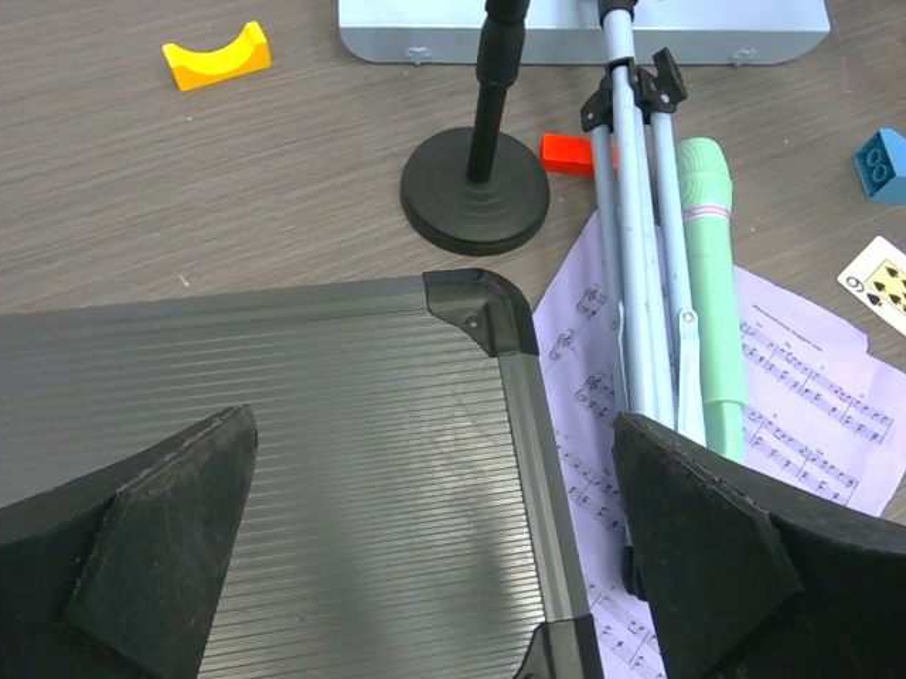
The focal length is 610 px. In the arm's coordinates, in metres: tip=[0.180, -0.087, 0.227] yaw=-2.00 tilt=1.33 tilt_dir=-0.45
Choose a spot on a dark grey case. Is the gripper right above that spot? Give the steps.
Dark grey case: pixel (404, 576)
Going straight down, the gripper lands at: (416, 507)
Gap right in the picture ≈ -0.004 m
Gap up in the picture ≈ -0.026 m
Picture right, in the arm's axes = (cos(yaw), sin(yaw)) = (cos(-2.00), sin(-2.00)) = (-0.416, -0.909)
Picture up, in the arm's axes = (-sin(yaw), cos(yaw)) = (0.909, -0.416)
Move = gap right × picture right + gap up × picture up = -0.004 × (-0.416, -0.909) + (-0.026) × (0.909, -0.416) = (-0.022, 0.014) m
Goal = tip + move = (0.180, -0.087) + (-0.022, 0.014) = (0.158, -0.073) m
Distance to move = √((-0.022)² + 0.014²) = 0.026 m
Lined up (within 0.02 m)? 0.026 ≥ 0.02, so no
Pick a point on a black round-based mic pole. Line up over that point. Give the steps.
Black round-based mic pole: pixel (474, 177)
Going straight down, the gripper lands at: (416, 507)
Gap right in the picture ≈ 0.040 m
Gap up in the picture ≈ 0.244 m
Picture right, in the arm's axes = (cos(yaw), sin(yaw)) = (cos(-2.00), sin(-2.00)) = (-0.416, -0.909)
Picture up, in the arm's axes = (-sin(yaw), cos(yaw)) = (0.909, -0.416)
Move = gap right × picture right + gap up × picture up = 0.040 × (-0.416, -0.909) + 0.244 × (0.909, -0.416) = (0.205, -0.138) m
Goal = tip + move = (0.180, -0.087) + (0.205, -0.138) = (0.385, -0.225) m
Distance to move = √(0.205² + (-0.138)²) = 0.247 m
Lined up already (within 0.02 m)? 0.247 ≥ 0.02, so no
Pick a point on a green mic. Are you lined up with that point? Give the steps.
Green mic: pixel (704, 176)
Going straight down, the gripper lands at: (416, 507)
Gap right in the picture ≈ 0.198 m
Gap up in the picture ≈ 0.239 m
Picture right, in the arm's axes = (cos(yaw), sin(yaw)) = (cos(-2.00), sin(-2.00)) = (-0.416, -0.909)
Picture up, in the arm's axes = (-sin(yaw), cos(yaw)) = (0.909, -0.416)
Move = gap right × picture right + gap up × picture up = 0.198 × (-0.416, -0.909) + 0.239 × (0.909, -0.416) = (0.135, -0.279) m
Goal = tip + move = (0.180, -0.087) + (0.135, -0.279) = (0.315, -0.366) m
Distance to move = √(0.135² + (-0.279)²) = 0.310 m
Lined up (within 0.02 m)? 0.310 ≥ 0.02, so no
